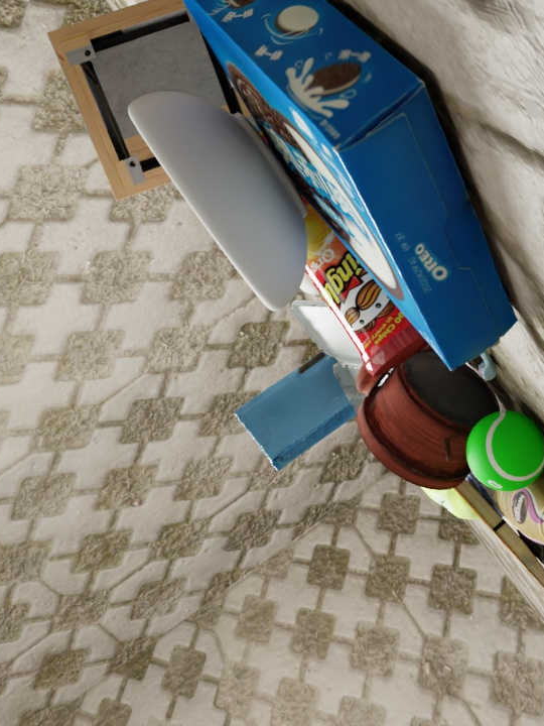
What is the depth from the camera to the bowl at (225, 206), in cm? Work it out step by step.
Edge pixels: (145, 94), (293, 300)
Physical span parallel to the image plane: about 18.3 cm
Span in the image = sqrt((293 - 145)^2 + (300 - 94)^2) = 254 px
Focal length: about 920 px
Distance from the camera = focal length * physical span / span in the image = 920 * 18.3 / 254 = 66.3 cm
